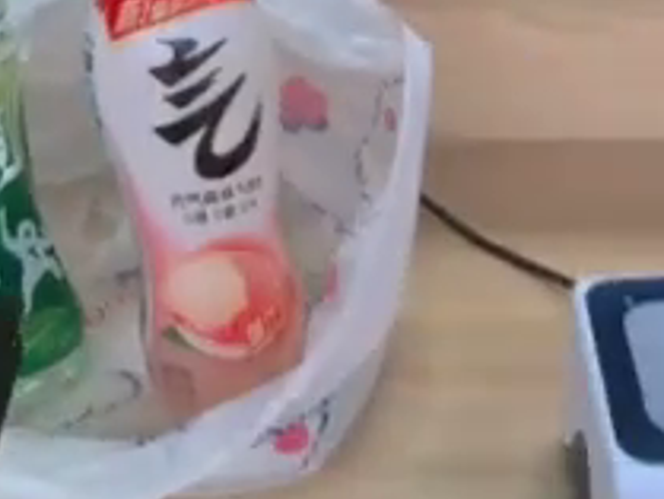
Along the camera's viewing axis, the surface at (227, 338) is 16 inches out.
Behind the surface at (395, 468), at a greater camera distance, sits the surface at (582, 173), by 9 inches.
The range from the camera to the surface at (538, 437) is 16 inches.
